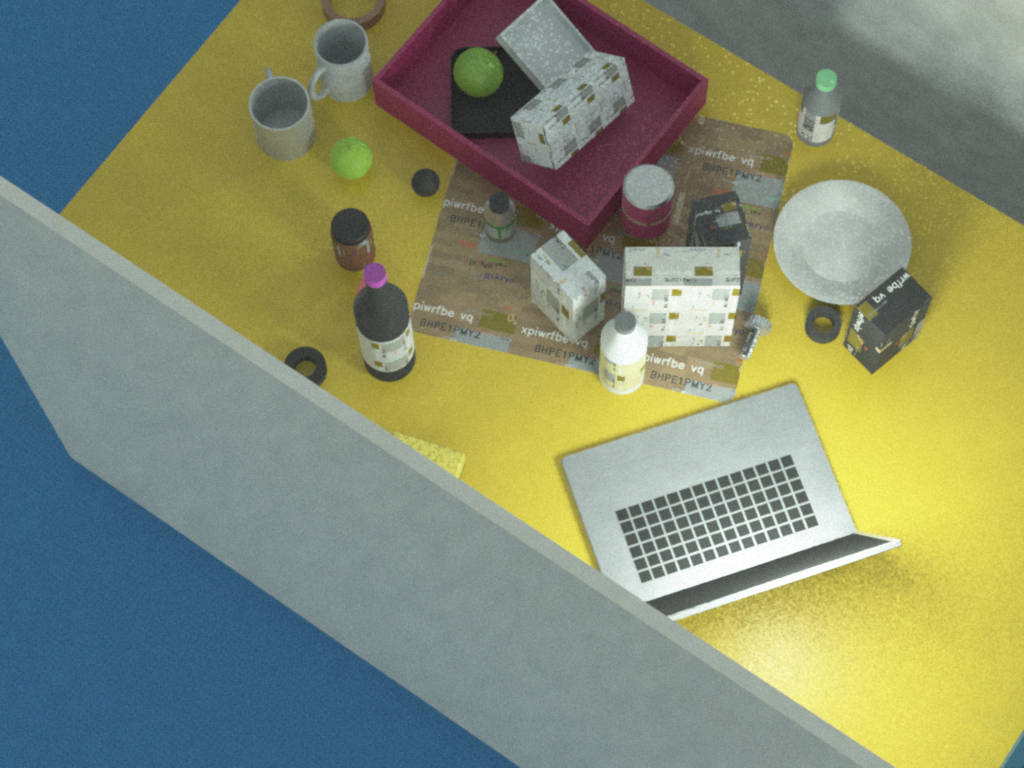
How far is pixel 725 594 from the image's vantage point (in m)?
3.02

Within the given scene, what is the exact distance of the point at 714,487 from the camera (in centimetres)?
325.9

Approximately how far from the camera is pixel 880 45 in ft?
11.85

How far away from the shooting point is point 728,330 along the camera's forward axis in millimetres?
3295

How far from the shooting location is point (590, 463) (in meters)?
3.28

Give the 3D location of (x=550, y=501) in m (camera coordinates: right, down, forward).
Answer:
(0.054, 0.166, 3.269)

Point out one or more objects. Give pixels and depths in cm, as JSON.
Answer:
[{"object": "box", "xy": [682, 293], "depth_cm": 317.4}, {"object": "can", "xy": [647, 201], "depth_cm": 331.6}]

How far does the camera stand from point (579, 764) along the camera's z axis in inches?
137.88

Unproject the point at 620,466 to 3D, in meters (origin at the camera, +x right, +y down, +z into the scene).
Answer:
(0.154, 0.117, 3.274)

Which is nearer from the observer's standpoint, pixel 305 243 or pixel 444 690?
pixel 305 243

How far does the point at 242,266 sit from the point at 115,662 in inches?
33.87

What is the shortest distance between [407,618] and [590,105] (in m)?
0.80

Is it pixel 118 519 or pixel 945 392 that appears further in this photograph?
pixel 118 519

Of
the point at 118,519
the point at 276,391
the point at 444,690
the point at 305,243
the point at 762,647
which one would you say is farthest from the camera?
the point at 118,519

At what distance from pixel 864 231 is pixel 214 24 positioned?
4.948 feet

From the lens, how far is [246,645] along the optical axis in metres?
3.92

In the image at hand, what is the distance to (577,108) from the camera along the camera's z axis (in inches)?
132.47

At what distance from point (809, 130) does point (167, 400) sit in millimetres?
1028
